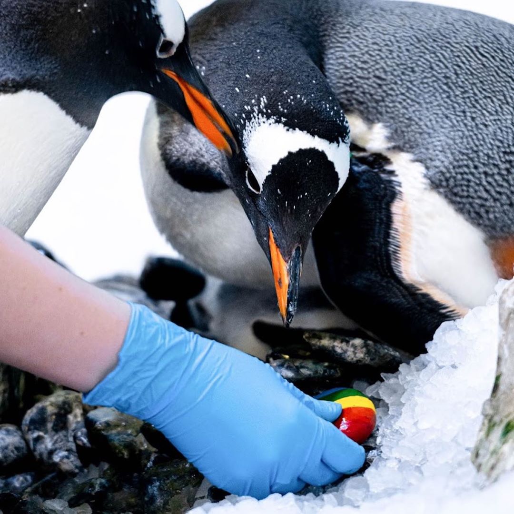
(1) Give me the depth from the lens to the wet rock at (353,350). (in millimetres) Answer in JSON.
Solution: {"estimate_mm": 864}
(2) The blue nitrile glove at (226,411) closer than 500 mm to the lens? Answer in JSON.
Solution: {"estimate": false}
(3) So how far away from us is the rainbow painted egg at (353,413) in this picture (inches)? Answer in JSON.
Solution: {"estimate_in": 31.8}
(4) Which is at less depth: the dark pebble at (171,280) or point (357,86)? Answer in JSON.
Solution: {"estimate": "point (357,86)"}
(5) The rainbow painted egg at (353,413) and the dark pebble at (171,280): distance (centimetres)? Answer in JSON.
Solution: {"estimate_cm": 30.5}
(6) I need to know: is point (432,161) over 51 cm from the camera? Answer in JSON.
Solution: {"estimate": true}
